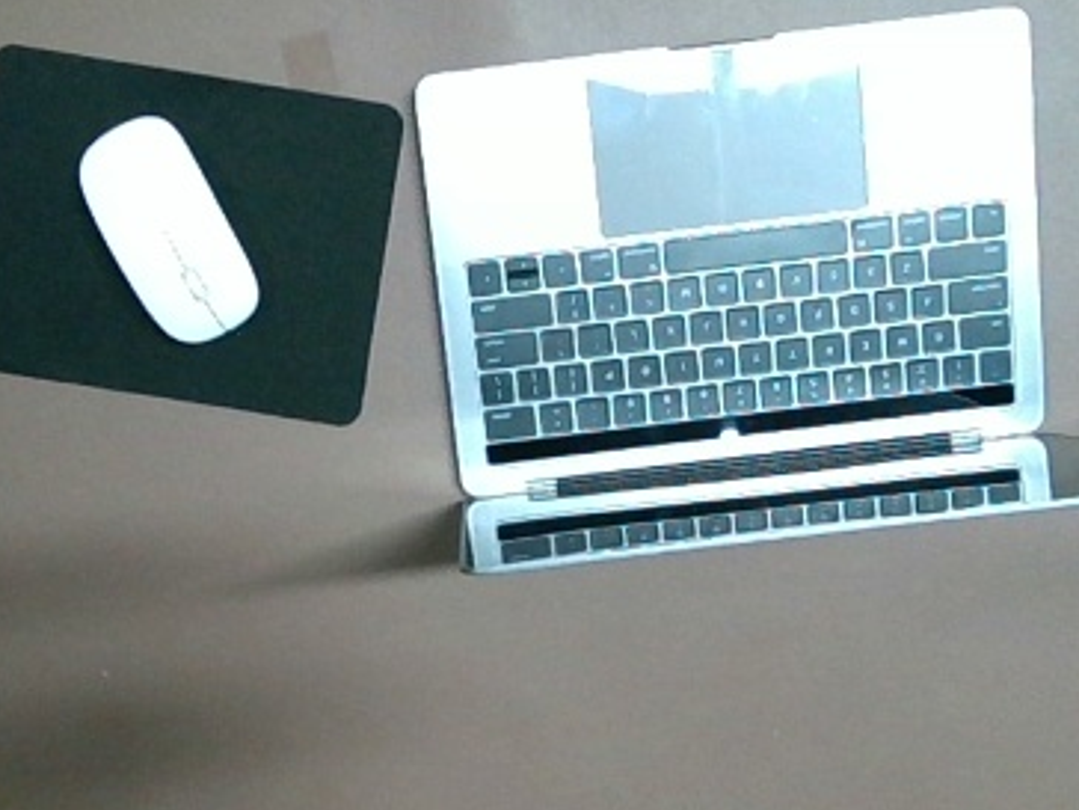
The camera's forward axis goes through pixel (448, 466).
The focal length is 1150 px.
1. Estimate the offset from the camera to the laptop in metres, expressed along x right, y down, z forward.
(0.144, -0.102, 0.574)
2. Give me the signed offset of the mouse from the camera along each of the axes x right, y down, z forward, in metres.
(-0.137, -0.113, 0.556)
